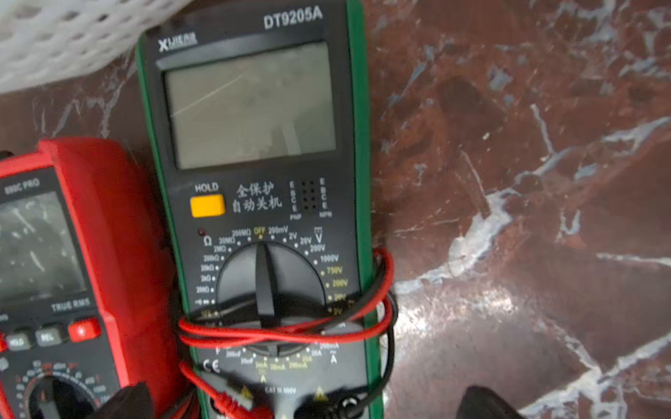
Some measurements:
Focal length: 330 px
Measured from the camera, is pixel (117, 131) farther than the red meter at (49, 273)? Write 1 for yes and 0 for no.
1
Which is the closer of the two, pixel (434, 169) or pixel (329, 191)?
Pixel (329, 191), I think.
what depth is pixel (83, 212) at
I'd say 11.2 cm.
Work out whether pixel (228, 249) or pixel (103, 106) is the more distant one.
It's pixel (103, 106).
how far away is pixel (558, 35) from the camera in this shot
That's 13.0 cm.
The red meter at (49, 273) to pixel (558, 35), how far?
roughly 21.1 cm
